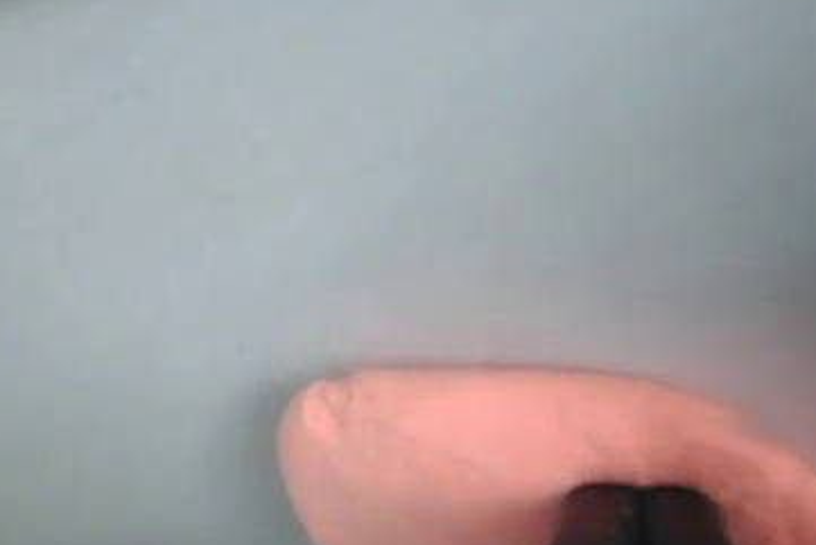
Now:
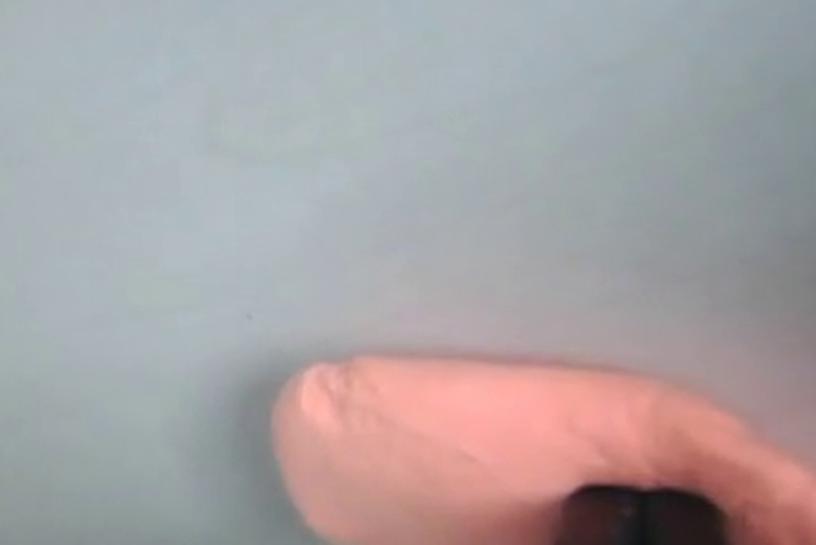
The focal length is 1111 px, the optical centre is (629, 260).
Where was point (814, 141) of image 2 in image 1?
[809, 174]
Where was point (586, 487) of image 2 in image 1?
moved
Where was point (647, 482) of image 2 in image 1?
moved
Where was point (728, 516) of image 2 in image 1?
moved
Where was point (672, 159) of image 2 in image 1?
[645, 201]
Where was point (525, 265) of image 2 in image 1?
[489, 325]
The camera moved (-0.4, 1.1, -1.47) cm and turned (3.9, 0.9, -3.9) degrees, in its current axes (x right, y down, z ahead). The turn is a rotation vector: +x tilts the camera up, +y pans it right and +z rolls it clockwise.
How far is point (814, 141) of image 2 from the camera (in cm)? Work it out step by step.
In image 1: (809, 174)
Lens distortion: small
Without the rotation = (809, 174) rotated by (-3.9, -0.9, 3.9) degrees = (794, 262)
Disparity in y = 262 - 141 = 121 px
Pixels from centre = 262 - 260 = 2 px
Depth = (focal length · move down - pixels from centre · move ahead) / disparity = (1111 · 1.1 - 2 · (-1.47)) / 121 = (1222.1 - (-2.94)) / 121 = 1225.04 / 121 = 10.1 cm
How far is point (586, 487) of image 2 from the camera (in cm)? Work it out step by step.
In image 1: it moved, so can't triangulate
Depth ≈ 11.6 cm
